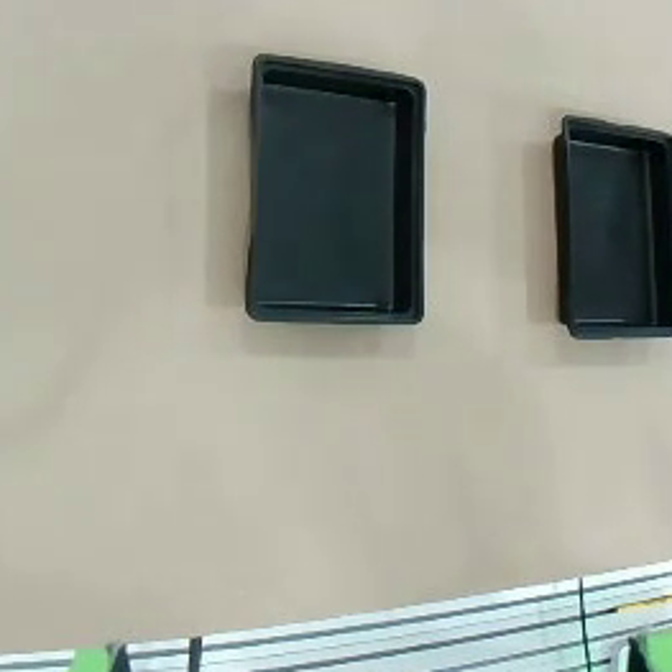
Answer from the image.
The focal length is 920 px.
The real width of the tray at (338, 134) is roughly 5 in.
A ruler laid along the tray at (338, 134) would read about 7 in.
